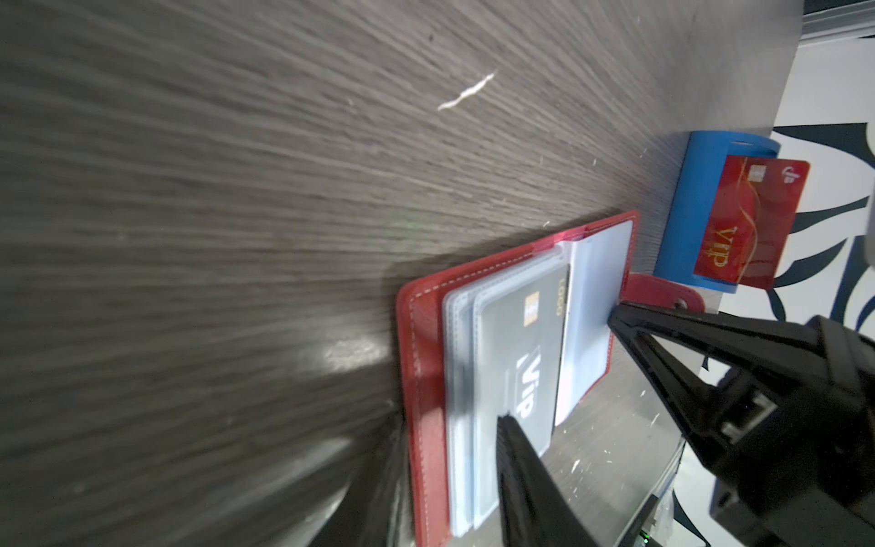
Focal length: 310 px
(1) If the camera pans right, does the blue stand located at column 712, row 145 leave the frame earlier or later than whatever is at the centre right now?
A: later B: earlier
Solution: A
(2) If the red credit card located at column 761, row 187 were pushed farther away from the gripper in the camera view, which side of the gripper would it end up on, left or right?
A: left B: right
Solution: B
(3) Hit the red credit card located at column 761, row 187 from its left side, as seen in the image: would it move toward the picture's middle?
A: yes B: no
Solution: B
